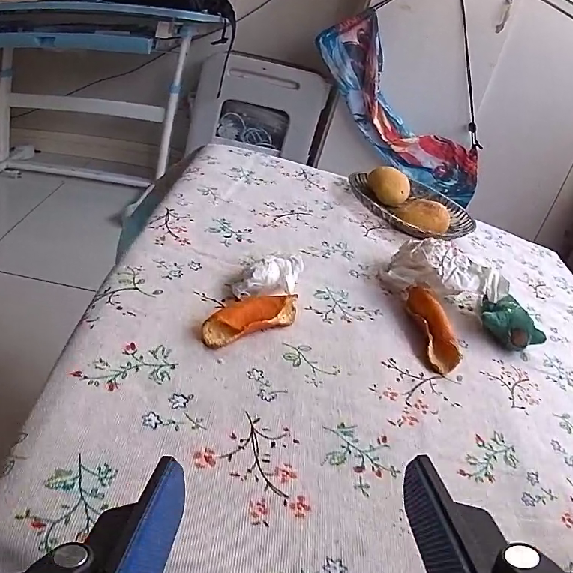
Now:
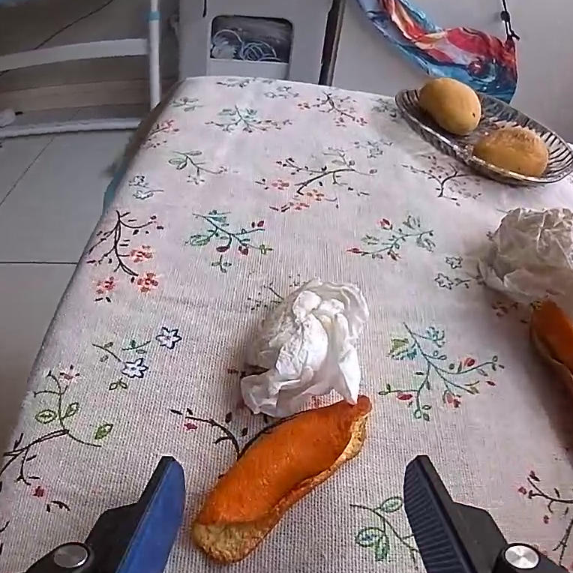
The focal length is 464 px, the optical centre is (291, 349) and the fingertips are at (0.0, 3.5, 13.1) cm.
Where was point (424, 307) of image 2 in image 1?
[338, 282]
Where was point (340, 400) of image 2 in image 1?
[280, 294]
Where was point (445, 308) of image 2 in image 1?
[352, 285]
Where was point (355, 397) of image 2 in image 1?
[289, 293]
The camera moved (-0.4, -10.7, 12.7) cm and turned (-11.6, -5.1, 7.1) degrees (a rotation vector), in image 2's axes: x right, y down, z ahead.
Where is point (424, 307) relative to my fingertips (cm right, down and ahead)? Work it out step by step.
Same point in image 1: (338, 282)
Lens distortion: small
Corrected for the turn = (338, 282) rotated by (11.6, 5.1, -7.1) degrees = (369, 172)
Shift in y = 172 - 307 = -135 px
Pixels from centre = 172 - 349 = -177 px
Depth = (focal length * move down - pixels from centre * move ahead) / shift = (464 * (-10.7) - (-177) * 12.7) / (-135) = (-4964.8 - (-2247.9)) / (-135) = -2716.9 / (-135) = 20.1 cm
Right of the camera: about 5.9 cm
Down from the camera: about -1.9 cm
Offset = (right, down, depth) - fingertips = (5.9, -1.9, 20.1) - (0.0, 3.5, 13.1) = (5.9, -5.4, 7.0) cm
If I closed now, would that point be between the fingertips? no
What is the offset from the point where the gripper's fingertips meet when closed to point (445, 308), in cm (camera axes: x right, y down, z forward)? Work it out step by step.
Same point in image 1: (352, 285)
Lens distortion: small
Corrected for the turn = (352, 285) rotated by (11.6, 5.1, -7.1) degrees = (384, 173)
Shift in y = 173 - 308 = -135 px
Pixels from centre = 173 - 349 = -176 px
Depth = (focal length * move down - pixels from centre * move ahead) / shift = (464 * (-10.7) - (-176) * 12.7) / (-135) = (-4964.8 - (-2235.2)) / (-135) = -2729.6 / (-135) = 20.2 cm
Right of the camera: about 7.0 cm
Down from the camera: about -1.8 cm
Offset = (right, down, depth) - fingertips = (7.0, -1.8, 20.2) - (0.0, 3.5, 13.1) = (7.0, -5.3, 7.1) cm
If I closed now, would that point be between the fingertips? no
